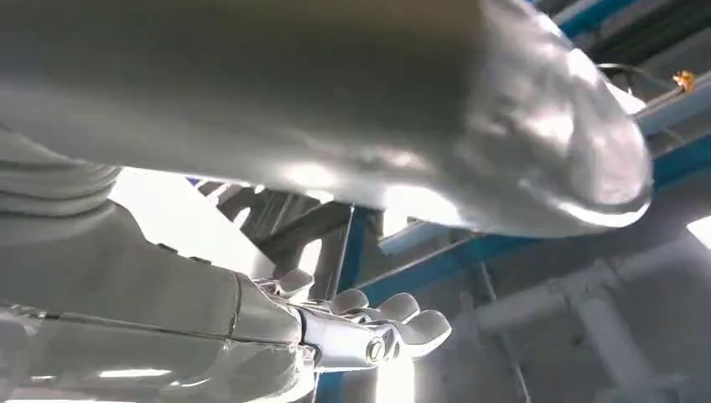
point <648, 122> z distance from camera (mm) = 2024
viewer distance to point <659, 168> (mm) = 1781
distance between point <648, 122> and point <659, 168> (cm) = 39.8
